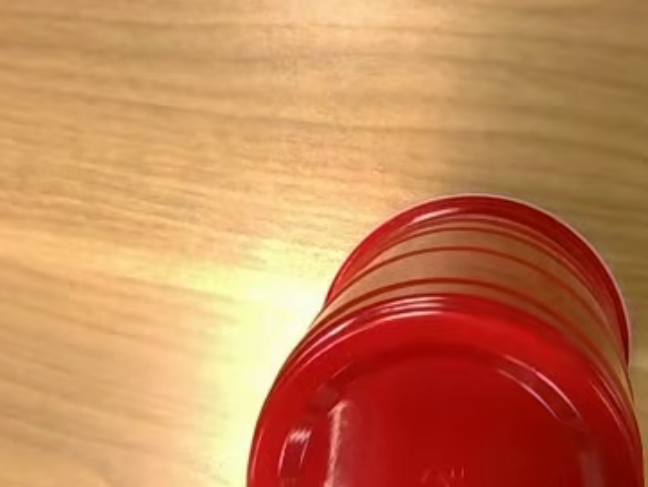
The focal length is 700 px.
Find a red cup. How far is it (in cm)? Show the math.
Position in the image: (446, 480)
Edge pixels: (255, 438), (639, 438)
Size in pixels = 639 - 255 = 384 px
Actual size ≈ 5.8 cm
Depth = focal length * actual size / size in pixels = 700 * 5.8 / 384 = 10.6 cm
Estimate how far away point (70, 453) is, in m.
0.237
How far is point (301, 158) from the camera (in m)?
0.212
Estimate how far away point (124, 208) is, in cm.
22.1
